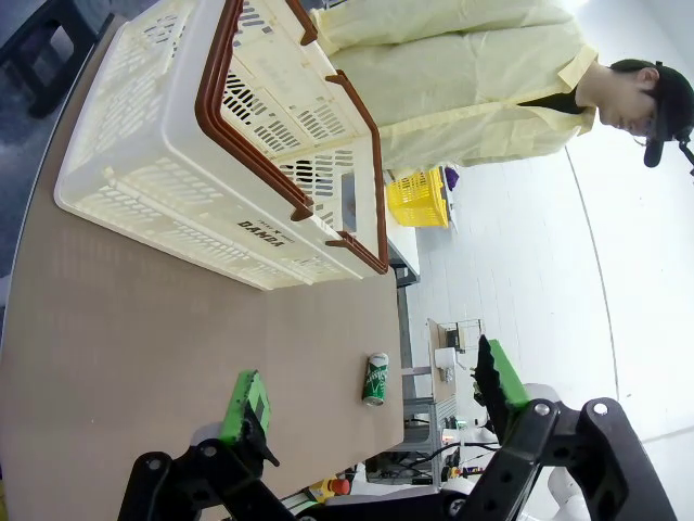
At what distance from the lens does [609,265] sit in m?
3.711

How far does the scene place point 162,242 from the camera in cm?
40.2

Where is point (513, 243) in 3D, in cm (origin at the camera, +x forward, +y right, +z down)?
(433.7, 193.6, -27.4)

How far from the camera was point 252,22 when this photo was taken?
0.390 metres

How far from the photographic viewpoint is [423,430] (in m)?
2.760

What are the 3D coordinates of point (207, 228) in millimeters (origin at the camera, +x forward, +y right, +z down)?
(371, -139, -38)

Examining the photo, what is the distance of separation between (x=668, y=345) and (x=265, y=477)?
4.511m

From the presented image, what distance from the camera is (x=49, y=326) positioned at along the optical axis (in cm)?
27.7

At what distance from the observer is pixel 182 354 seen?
43.3cm

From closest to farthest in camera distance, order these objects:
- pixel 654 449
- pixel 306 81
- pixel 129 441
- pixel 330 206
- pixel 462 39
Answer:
pixel 129 441 < pixel 306 81 < pixel 330 206 < pixel 462 39 < pixel 654 449

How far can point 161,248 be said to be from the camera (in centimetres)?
41.4

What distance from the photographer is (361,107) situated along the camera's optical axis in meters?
0.560

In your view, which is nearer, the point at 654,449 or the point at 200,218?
the point at 200,218

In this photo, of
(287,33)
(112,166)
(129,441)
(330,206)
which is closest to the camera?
(112,166)

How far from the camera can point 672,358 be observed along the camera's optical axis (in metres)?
3.135

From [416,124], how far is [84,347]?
738mm

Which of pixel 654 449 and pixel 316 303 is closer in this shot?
pixel 316 303

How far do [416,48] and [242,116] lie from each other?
408 millimetres

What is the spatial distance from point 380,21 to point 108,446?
825mm

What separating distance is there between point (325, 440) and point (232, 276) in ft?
1.320

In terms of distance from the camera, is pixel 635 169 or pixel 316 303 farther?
pixel 635 169

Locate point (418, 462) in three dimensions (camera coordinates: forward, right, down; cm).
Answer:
(261.6, 51.2, 143.7)

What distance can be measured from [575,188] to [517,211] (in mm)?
778
